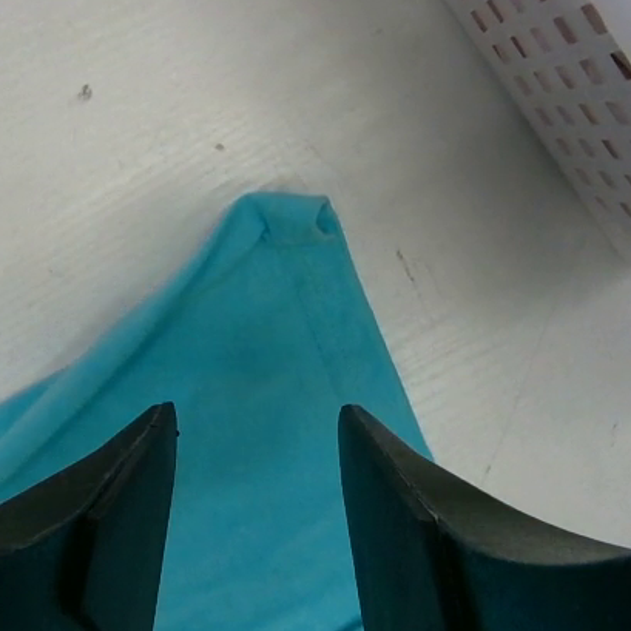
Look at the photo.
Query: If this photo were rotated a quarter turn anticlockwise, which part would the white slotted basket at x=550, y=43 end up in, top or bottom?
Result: Top
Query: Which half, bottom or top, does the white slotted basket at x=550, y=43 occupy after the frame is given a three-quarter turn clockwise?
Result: Top
